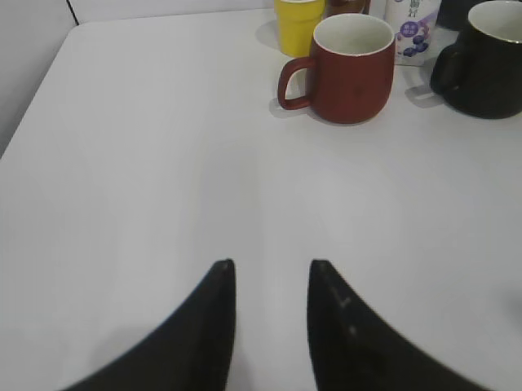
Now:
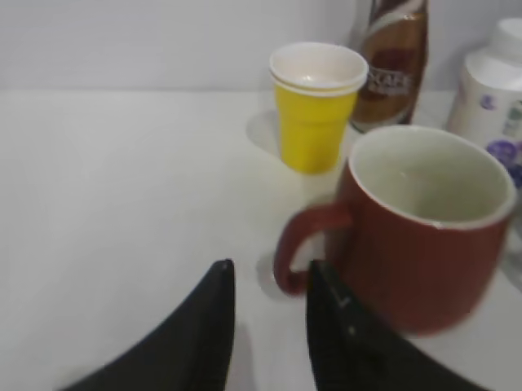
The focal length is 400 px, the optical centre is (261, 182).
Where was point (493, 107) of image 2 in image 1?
[402, 1]
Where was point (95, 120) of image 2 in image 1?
[154, 36]
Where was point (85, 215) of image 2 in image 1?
[166, 88]
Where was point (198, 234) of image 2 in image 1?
[234, 93]
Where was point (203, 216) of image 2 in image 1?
[235, 84]
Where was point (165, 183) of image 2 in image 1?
[209, 69]
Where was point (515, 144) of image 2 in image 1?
[417, 22]
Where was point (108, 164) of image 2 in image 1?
[171, 61]
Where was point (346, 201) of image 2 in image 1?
[313, 54]
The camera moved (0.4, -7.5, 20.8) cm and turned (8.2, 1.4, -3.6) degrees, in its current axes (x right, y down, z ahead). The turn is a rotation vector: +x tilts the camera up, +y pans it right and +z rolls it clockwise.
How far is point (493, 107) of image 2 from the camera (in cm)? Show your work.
Match in image 1: (402, 1)
Lens distortion: small
Without the rotation = (402, 1) rotated by (-8.2, -1.4, 3.6) degrees = (393, 76)
Parallax in x = 393 − 493 = -100 px
Pixels from centre = 393 − 261 = 132 px
Depth = (focal length × move right − pixels from centre × move ahead) ÷ parallax = (400 × 0.4 − 132 × 20.8) ÷ (-100) = (160 − 2745.6) ÷ (-100) = -2585.6 ÷ (-100) = 25.9 cm
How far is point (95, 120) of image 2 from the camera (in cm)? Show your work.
Match in image 1: (154, 36)
Lens distortion: small
Without the rotation = (154, 36) rotated by (-8.2, -1.4, 3.6) degrees = (155, 91)
Parallax in x = 155 − 95 = 60 px
Pixels from centre = 155 − 261 = -106 px
Depth = (focal length × move right − pixels from centre × move ahead) ÷ parallax = (400 × 0.4 − (-106) × 20.8) ÷ 60 = (160 − (-2204.8)) ÷ 60 = 2364.8 ÷ 60 = 39.4 cm
